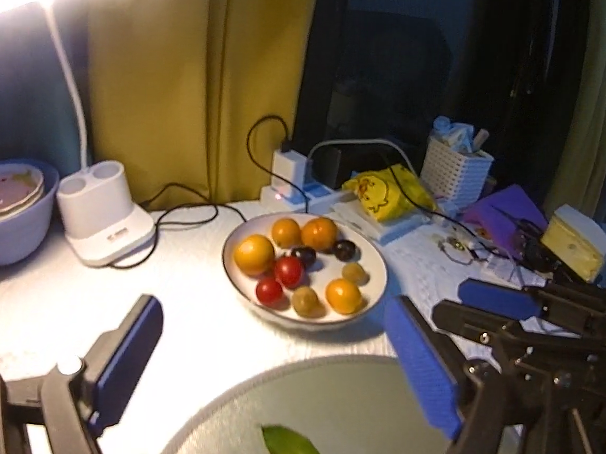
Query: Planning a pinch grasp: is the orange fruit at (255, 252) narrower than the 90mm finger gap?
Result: yes
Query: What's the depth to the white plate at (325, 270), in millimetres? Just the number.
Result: 357
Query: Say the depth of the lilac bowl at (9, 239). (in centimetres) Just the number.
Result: 24.8
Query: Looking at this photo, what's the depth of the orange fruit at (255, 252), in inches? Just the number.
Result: 12.6
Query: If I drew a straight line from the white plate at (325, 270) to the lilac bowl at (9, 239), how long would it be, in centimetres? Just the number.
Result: 34.7
